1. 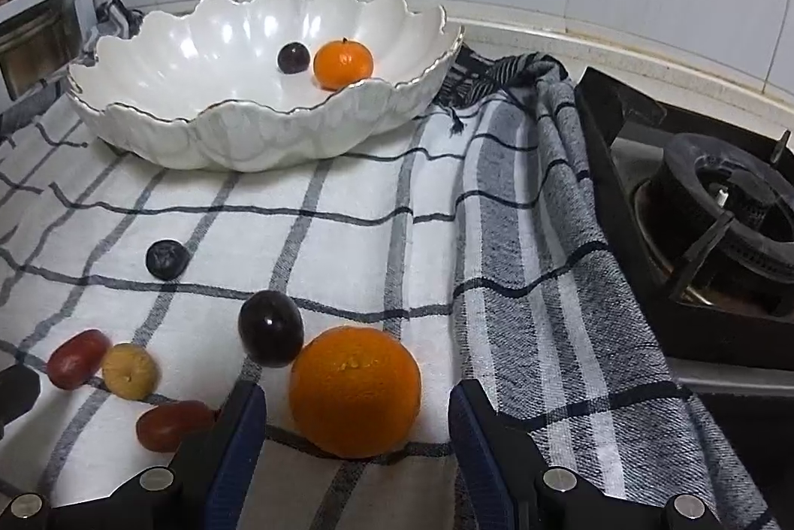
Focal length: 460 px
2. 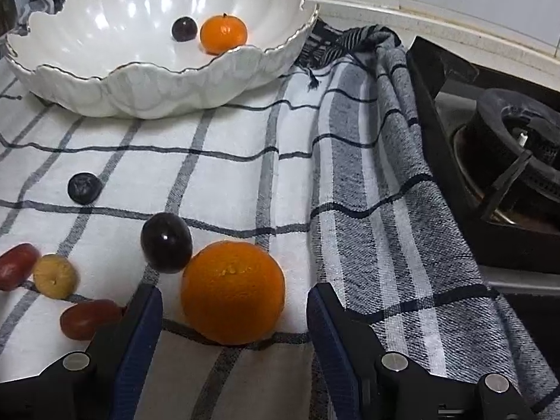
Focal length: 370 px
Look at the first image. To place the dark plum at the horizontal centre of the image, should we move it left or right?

Right

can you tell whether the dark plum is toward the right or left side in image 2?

Left

